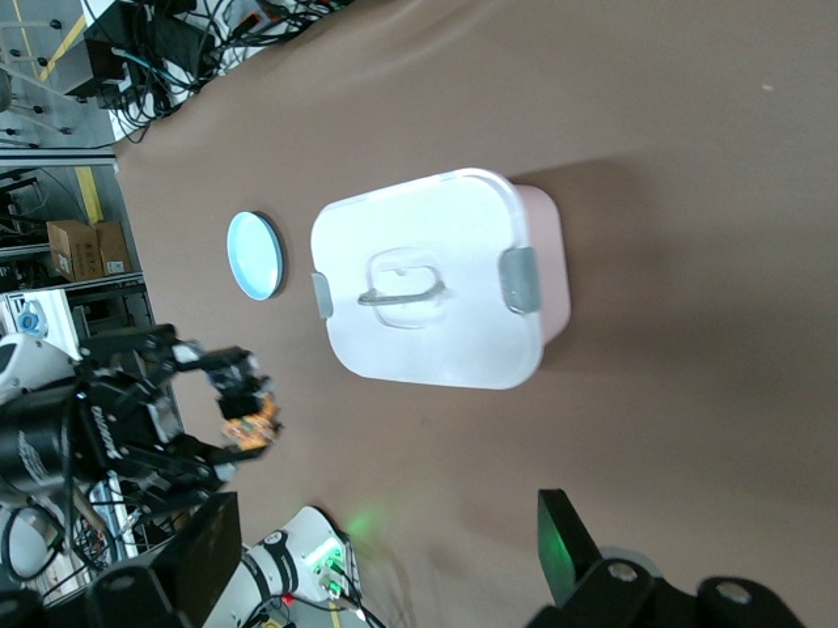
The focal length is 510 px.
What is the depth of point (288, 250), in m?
0.993
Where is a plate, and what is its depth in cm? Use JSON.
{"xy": [254, 249], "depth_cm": 103.7}
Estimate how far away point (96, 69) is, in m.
1.143
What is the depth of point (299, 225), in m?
0.953
